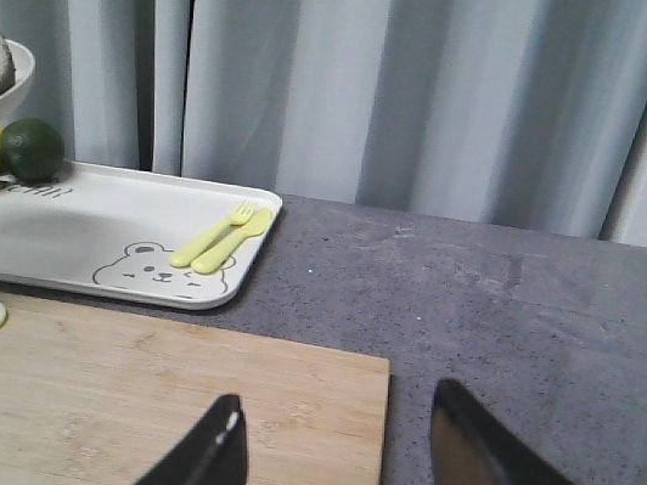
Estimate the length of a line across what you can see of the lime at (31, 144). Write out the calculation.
Real span ≈ 6.8 cm
Edges: (31, 118), (31, 181)
Span in the image = 181 − 118 = 63 px
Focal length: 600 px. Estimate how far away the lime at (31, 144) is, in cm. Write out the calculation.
Distance from the camera = focal length × real span ÷ span in the image = 600 × 6.8 ÷ 63 = 64.8 cm
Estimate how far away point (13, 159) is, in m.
0.638
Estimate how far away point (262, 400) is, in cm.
37.7
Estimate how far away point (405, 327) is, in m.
0.504
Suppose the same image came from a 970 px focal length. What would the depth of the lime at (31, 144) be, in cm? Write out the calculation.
Distance from the camera = focal length × real span ÷ span in the image = 970 × 6.8 ÷ 63 = 104.7 cm
